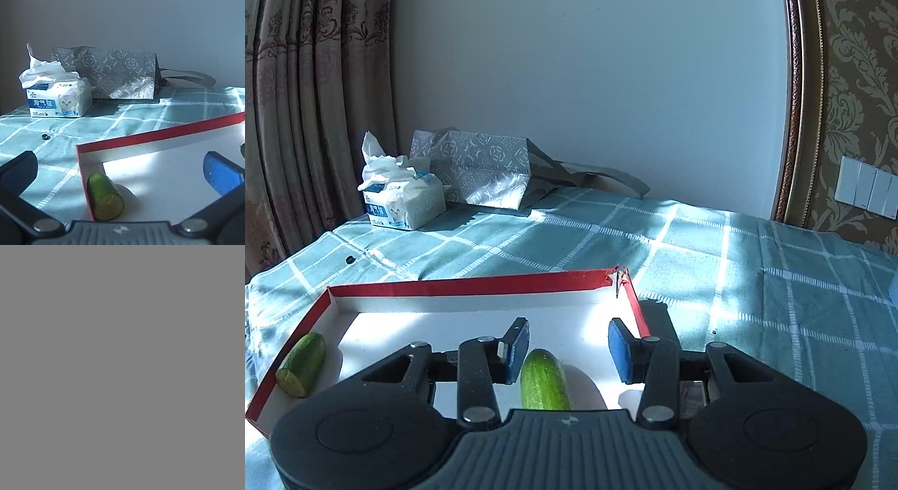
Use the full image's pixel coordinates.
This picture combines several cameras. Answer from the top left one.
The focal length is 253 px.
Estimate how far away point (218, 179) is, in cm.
11.4
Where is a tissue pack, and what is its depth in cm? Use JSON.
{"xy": [60, 101], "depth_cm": 54.7}
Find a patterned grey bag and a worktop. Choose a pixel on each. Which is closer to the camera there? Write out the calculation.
Patterned grey bag: pixel (108, 76), depth ≈ 64.3 cm
Worktop: pixel (21, 137), depth ≈ 45.8 cm
Comparison: 45.8 < 64.3
Closer: worktop
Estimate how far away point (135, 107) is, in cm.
59.7
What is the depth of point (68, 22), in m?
0.984
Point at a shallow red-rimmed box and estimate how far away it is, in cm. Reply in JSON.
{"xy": [163, 136], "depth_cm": 38.6}
